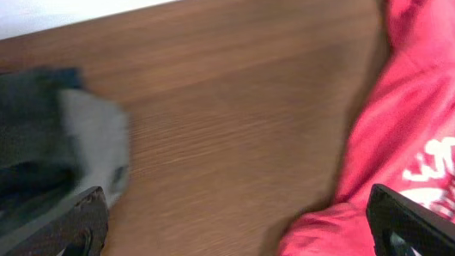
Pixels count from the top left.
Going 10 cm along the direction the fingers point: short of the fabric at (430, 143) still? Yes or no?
yes
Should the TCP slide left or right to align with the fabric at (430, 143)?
right
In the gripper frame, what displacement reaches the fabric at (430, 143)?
right: 26.5 cm; down: 14.8 cm; forward: 24.9 cm
